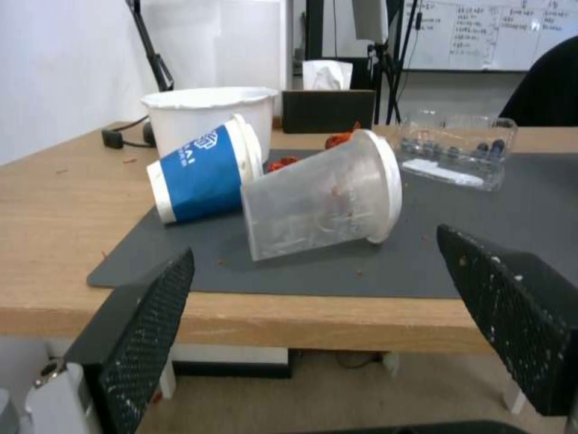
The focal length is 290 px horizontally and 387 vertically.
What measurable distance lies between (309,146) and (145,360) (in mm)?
579

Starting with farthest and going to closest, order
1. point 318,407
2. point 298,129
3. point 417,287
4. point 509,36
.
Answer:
1. point 509,36
2. point 318,407
3. point 298,129
4. point 417,287

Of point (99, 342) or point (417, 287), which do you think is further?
point (417, 287)

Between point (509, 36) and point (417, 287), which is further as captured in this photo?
point (509, 36)

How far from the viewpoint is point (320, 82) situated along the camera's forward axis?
750mm

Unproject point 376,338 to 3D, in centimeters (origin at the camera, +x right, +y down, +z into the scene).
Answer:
(7.0, 7.0, 23.0)

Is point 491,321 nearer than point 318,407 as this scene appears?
Yes

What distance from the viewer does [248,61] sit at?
2.468ft

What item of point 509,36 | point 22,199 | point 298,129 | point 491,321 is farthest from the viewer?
point 509,36

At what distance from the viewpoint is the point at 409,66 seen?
7.746 feet

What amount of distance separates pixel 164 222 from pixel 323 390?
3.251ft

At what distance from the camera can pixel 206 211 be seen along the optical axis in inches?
14.00

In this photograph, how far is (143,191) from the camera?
44.6 cm

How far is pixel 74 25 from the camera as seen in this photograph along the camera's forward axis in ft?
2.536

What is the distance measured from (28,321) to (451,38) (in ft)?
9.093

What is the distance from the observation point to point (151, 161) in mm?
565

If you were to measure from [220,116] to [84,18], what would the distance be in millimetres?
633

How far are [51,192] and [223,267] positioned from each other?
34.2 centimetres

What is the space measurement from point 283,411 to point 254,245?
0.960 m

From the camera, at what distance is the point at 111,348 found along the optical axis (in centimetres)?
7.1

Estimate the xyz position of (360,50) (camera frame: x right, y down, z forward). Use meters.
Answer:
(0.616, -1.067, 2.454)

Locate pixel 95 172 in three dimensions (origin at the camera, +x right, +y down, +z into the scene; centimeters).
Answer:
(-34.0, -6.3, 51.5)

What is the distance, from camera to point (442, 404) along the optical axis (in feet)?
3.616
